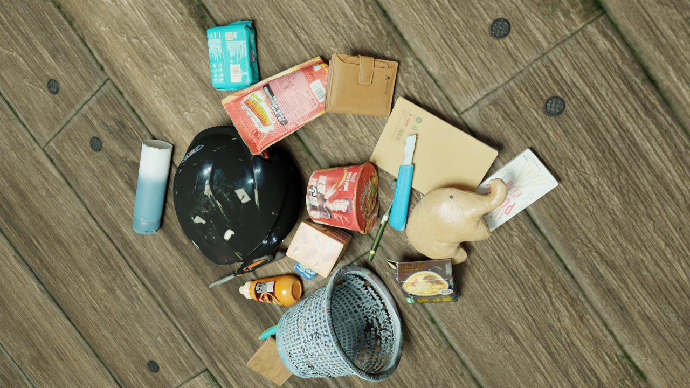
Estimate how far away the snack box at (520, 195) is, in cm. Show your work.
Edges: (483, 217), (549, 171)
Physical span across the line of sight ≈ 15.0 cm
Apparent span = sqrt((549 - 483)^2 + (217 - 171)^2) = 80 px
Focal length ≈ 490 px
Distance from the camera = focal length * physical span / apparent span = 490 * 15.0 / 80 = 91.9 cm
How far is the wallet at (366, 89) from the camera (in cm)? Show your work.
Edges: (326, 82), (394, 89)
Physical span across the line of sight ≈ 12.5 cm
Apparent span = sqrt((394 - 326)^2 + (89 - 82)^2) = 68 px
Distance from the camera = focal length * physical span / apparent span = 490 * 12.5 / 68 = 90.1 cm
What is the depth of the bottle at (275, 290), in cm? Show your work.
Edges: (240, 293), (302, 284)
Physical span across the line of sight ≈ 13.9 cm
Apparent span = sqrt((302 - 240)^2 + (293 - 284)^2) = 63 px
Distance from the camera = focal length * physical span / apparent span = 490 * 13.9 / 63 = 108.1 cm
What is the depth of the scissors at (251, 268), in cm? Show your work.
Edges: (209, 285), (286, 255)
Physical span across the line of sight ≈ 18.7 cm
Apparent span = sqrt((286 - 209)^2 + (285 - 255)^2) = 83 px
Distance from the camera = focal length * physical span / apparent span = 490 * 18.7 / 83 = 110.4 cm
